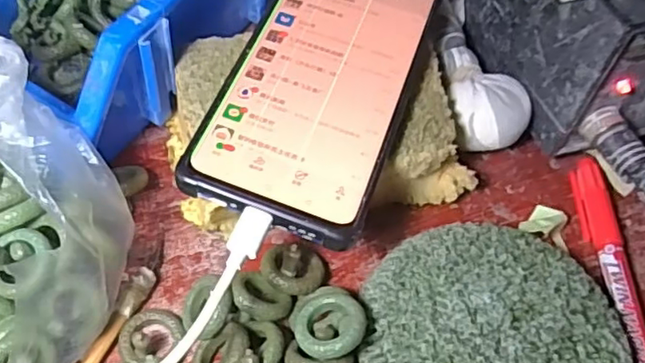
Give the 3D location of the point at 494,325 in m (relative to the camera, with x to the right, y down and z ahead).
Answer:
(0.066, 0.056, 0.249)

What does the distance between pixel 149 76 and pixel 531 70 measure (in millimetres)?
179

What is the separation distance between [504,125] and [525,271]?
72 millimetres

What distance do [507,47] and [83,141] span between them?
0.210 metres

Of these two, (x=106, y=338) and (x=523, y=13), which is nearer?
(x=106, y=338)

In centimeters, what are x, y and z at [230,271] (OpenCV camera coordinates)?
(-3.3, 3.2, 21.8)

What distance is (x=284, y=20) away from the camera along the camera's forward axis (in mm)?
287

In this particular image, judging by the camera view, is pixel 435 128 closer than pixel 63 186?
No

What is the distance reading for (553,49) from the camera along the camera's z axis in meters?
0.289

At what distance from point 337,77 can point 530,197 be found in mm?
114

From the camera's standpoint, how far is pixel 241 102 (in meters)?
0.256

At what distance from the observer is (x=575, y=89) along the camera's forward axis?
28.2cm

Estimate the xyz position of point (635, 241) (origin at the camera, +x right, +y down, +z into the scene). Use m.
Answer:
(0.145, 0.028, 0.307)

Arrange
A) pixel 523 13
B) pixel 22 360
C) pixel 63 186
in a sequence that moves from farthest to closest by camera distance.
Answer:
1. pixel 523 13
2. pixel 63 186
3. pixel 22 360

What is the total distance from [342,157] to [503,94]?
97 mm

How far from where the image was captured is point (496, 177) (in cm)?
31.6

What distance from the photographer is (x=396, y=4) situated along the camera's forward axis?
0.302 meters

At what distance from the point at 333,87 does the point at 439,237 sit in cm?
7.9

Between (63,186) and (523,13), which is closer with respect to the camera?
(63,186)

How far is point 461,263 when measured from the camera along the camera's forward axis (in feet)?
0.862

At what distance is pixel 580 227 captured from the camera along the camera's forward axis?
30.3 cm

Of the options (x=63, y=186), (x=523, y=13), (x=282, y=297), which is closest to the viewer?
(x=63, y=186)

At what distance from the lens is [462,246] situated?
0.881 feet
